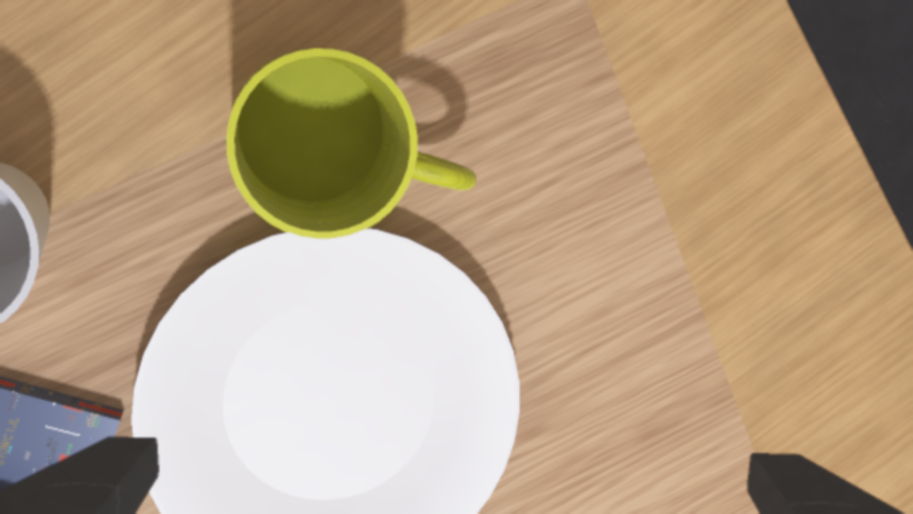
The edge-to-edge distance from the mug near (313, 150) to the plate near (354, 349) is 0.007 metres.
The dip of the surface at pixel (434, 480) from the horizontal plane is 26 deg.
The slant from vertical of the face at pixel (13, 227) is 90 deg.
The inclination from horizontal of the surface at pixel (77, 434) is 0 deg.
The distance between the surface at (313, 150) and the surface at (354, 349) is 0.106 metres.
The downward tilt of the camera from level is 73 deg.
